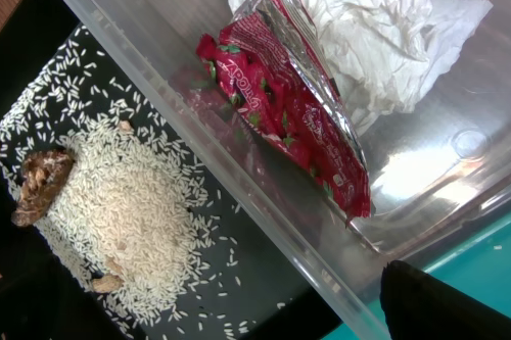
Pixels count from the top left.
Q1. Tell me whether the white napkin located at (x=395, y=25) sits left of the fingers. Return a boolean.
A1. false

Q2. Q: how far are the fingertips from the black tray located at (x=41, y=25), in cm? Reply in plain English.
A2. About 22.1 centimetres.

Q3. How far is it, along the gripper's heading, from the fingertips to the white napkin located at (x=395, y=25), in cm? Reply in plain English.
A3. Still 10.5 centimetres.

